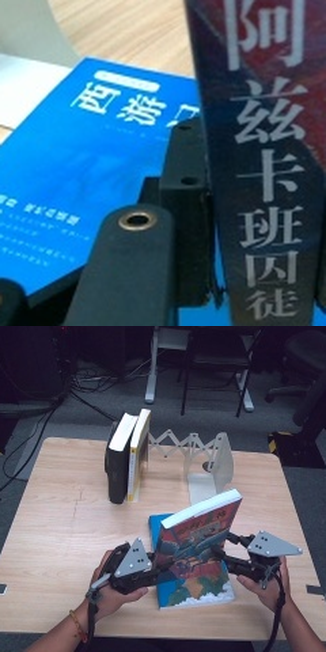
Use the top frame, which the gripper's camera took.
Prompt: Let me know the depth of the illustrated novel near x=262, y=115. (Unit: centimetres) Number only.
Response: 6.3

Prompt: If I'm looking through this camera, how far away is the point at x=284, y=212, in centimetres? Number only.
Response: 7.5

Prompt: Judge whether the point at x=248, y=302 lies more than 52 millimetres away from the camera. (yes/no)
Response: yes

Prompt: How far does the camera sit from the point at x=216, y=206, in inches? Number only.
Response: 2.9

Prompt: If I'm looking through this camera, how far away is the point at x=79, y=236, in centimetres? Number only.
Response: 20.6

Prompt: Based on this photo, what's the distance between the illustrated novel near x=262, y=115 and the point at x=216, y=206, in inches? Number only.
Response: 0.8

